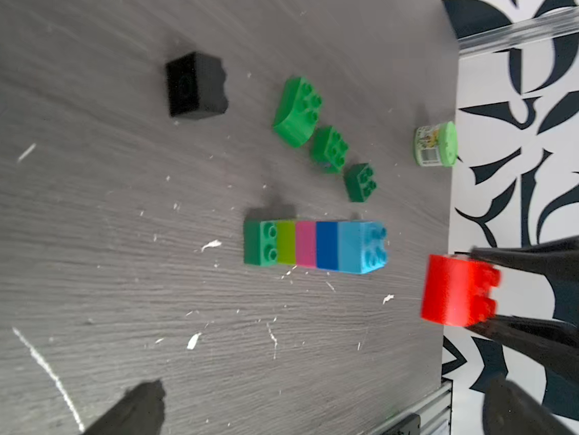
Input: Camera view: the small blue brick at pixel (359,235) left or right of the gripper?
Output: Right
